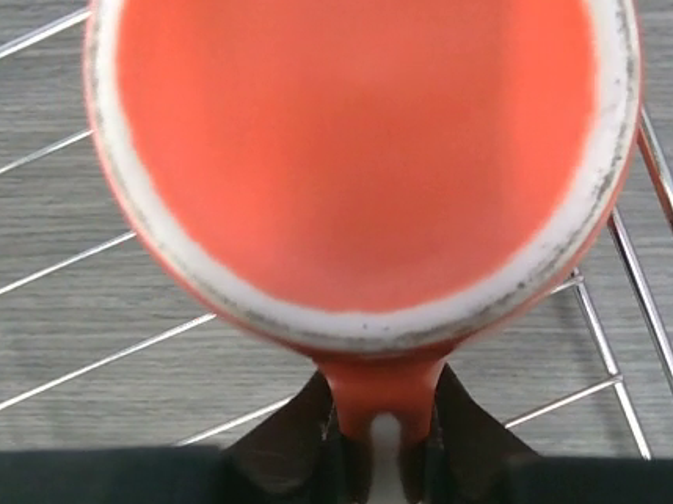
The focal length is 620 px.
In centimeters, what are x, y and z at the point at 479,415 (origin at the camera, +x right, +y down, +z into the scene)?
(2.3, 2.6, 9.6)

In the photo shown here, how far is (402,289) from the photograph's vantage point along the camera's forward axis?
0.067 metres

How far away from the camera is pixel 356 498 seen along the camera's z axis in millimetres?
105

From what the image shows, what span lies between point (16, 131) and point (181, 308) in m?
0.077

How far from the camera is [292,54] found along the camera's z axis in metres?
0.073

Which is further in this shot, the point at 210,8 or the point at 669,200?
the point at 669,200

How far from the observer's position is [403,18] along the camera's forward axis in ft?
0.233

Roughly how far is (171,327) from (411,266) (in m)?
0.154

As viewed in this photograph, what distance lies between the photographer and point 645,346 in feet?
0.602

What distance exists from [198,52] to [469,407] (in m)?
0.066

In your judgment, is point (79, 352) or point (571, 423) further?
point (79, 352)

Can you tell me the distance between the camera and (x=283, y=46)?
7.3cm

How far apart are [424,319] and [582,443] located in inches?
5.92

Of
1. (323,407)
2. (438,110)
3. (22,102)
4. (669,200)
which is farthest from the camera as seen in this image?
(22,102)

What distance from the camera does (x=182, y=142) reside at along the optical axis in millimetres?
73

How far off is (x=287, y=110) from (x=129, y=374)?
0.527 feet

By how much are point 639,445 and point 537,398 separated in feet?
0.120

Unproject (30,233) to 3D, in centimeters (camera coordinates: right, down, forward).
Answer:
(-9.9, -0.6, 21.2)

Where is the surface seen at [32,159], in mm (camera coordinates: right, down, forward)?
(-97, -29, 210)

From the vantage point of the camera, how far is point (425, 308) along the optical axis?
6.6 cm

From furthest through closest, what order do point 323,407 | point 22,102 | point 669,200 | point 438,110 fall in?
point 22,102 → point 669,200 → point 323,407 → point 438,110

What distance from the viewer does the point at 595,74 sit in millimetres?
65
